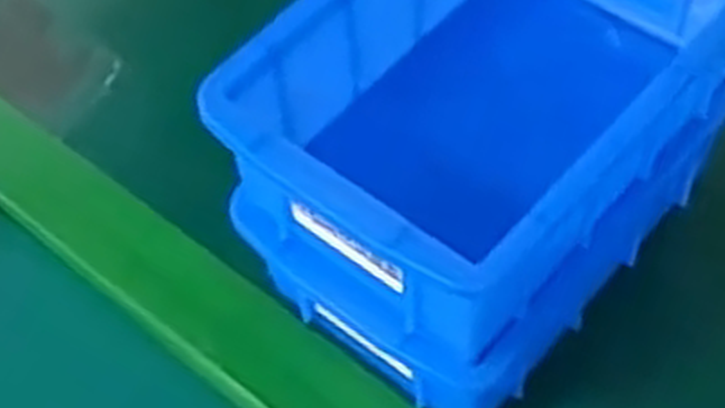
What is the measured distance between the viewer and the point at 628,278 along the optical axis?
402 mm

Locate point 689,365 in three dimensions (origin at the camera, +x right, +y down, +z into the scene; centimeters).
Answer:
(10.2, 5.0, 39.8)

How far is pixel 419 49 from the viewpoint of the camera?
15.34 inches

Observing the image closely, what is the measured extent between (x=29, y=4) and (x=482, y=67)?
0.20 m

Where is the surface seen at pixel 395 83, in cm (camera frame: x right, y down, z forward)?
(1.0, -3.8, 38.8)

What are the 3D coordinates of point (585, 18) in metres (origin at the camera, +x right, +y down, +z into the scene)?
(0.069, -0.058, 0.388)

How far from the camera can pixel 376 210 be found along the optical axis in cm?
30.5

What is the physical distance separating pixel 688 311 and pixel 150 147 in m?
0.19

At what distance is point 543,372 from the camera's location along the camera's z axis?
380 mm

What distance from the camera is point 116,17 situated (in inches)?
19.04

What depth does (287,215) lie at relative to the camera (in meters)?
0.35

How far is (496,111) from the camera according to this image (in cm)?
36.7

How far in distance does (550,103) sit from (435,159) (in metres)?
0.04

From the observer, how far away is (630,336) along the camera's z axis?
15.53 inches

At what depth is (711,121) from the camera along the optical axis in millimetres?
373
